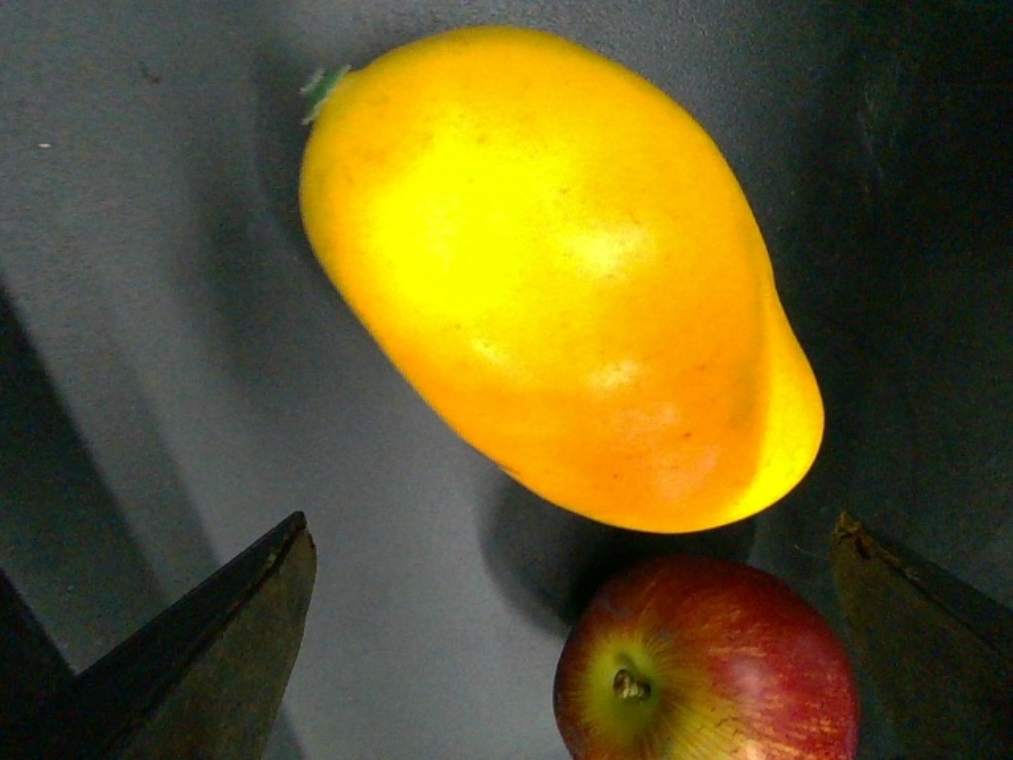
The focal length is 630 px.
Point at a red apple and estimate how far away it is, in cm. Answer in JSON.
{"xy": [705, 665], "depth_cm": 13.4}
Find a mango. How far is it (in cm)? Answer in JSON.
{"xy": [554, 268], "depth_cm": 8.2}
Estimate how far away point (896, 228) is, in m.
0.16
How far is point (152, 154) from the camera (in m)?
0.11
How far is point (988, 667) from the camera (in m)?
0.07
